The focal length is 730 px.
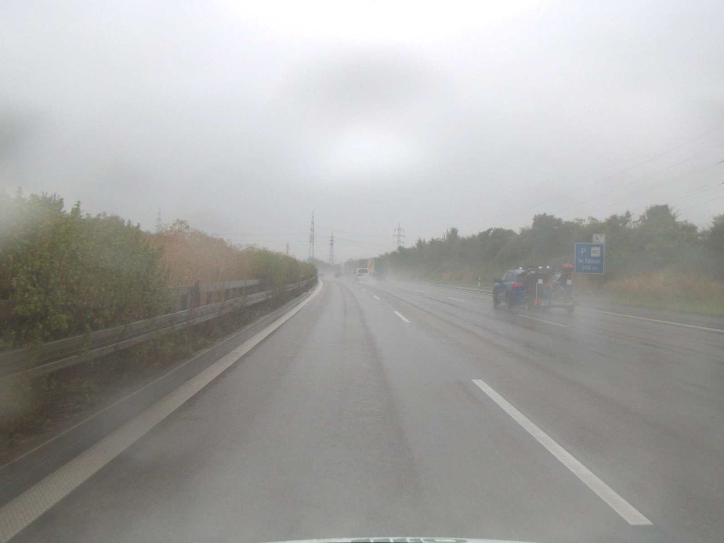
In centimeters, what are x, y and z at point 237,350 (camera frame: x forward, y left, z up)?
(1391, 236, -143)

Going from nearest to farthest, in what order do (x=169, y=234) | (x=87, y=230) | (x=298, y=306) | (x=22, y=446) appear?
(x=22, y=446) → (x=87, y=230) → (x=169, y=234) → (x=298, y=306)

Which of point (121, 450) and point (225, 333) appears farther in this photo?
point (225, 333)

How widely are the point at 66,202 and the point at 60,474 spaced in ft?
13.1

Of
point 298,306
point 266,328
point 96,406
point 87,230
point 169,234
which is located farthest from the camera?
point 298,306

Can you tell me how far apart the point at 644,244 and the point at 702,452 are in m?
45.4

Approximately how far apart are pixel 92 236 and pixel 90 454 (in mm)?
3134

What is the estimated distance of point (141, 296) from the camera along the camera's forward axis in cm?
992

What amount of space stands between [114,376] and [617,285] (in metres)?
44.6

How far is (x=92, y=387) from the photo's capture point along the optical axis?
8387 millimetres

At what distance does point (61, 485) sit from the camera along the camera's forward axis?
17.2ft

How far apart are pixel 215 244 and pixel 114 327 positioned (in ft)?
32.8

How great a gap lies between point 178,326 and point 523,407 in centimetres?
586

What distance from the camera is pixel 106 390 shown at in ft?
27.2

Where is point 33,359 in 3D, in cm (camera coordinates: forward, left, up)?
(636, 284, -72)

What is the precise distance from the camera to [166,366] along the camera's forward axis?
1072 centimetres

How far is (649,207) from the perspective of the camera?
48.3 m

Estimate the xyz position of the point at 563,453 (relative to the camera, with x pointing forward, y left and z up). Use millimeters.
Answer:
(6205, -1712, -1479)

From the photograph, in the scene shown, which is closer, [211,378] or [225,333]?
[211,378]

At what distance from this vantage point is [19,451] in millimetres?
5684

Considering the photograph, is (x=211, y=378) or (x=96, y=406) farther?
(x=211, y=378)

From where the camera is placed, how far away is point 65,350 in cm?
698

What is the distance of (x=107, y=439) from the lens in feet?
22.1
